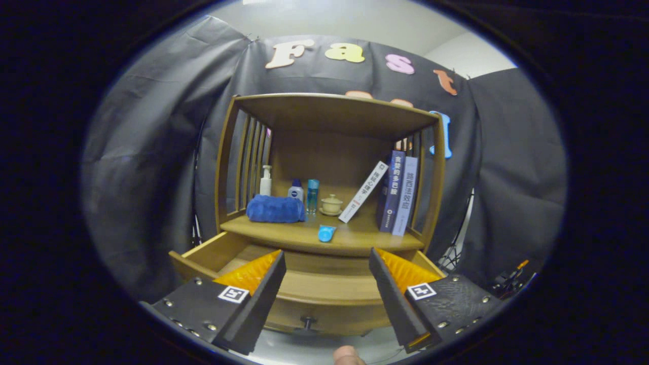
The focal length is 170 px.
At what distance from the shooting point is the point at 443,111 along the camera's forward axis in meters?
0.712

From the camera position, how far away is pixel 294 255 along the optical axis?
0.479 metres

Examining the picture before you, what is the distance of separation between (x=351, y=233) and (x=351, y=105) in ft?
1.288

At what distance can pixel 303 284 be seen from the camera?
13.25 inches

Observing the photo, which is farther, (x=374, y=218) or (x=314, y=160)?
(x=314, y=160)

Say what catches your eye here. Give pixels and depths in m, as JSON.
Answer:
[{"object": "countertop", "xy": [350, 238], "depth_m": 0.405}, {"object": "drawer", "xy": [304, 276], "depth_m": 0.373}, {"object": "folded blue towel", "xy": [275, 209], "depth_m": 0.450}]

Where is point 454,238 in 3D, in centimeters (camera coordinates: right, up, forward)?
(87.9, -39.0, 86.4)

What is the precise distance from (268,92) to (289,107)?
1.458ft

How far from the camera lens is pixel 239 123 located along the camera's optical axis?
2.209ft

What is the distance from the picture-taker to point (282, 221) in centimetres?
46.4

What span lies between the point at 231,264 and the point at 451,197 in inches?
41.20

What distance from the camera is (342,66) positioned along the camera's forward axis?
0.663 metres

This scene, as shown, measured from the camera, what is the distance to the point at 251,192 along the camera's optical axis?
0.546m

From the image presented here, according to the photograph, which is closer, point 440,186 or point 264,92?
point 440,186

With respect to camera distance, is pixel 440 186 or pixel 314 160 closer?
pixel 440 186

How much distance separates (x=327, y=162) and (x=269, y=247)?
44.3cm

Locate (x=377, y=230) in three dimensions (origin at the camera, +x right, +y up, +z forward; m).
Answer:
(0.150, -0.145, 0.476)

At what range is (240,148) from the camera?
435 millimetres
